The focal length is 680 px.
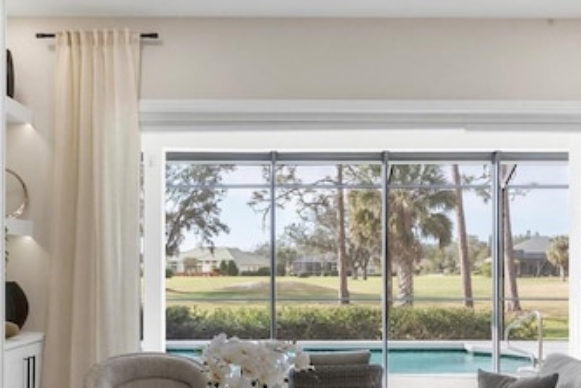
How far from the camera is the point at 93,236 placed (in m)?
4.55

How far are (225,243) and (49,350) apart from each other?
18.8ft

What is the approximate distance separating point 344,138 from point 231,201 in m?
2.84

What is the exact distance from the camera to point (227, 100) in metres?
4.78

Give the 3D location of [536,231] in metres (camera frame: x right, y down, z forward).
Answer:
(3.50, 0.54, 9.62)

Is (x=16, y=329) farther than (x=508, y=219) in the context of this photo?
No

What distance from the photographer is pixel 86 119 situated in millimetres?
4666

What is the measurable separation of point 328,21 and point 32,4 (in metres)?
1.97

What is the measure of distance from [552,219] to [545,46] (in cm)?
526

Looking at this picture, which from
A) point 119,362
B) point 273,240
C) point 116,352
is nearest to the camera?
point 119,362

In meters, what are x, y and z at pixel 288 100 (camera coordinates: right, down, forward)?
(-0.01, -0.64, 4.78)

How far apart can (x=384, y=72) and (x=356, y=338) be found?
689 centimetres

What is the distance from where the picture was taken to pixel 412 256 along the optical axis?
10.8m

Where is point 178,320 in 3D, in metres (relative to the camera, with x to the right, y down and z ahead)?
(-1.83, 2.08, 11.05)

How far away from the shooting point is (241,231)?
10090mm

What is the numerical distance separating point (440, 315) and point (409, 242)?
1.30 m

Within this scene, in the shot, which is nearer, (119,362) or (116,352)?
(119,362)

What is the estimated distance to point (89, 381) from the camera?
349 centimetres

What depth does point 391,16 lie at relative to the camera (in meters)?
4.80

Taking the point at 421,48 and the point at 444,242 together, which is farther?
the point at 444,242

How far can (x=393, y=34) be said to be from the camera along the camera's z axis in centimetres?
483

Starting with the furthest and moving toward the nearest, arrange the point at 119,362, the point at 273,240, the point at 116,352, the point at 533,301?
the point at 533,301, the point at 273,240, the point at 116,352, the point at 119,362

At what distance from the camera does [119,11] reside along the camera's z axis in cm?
474
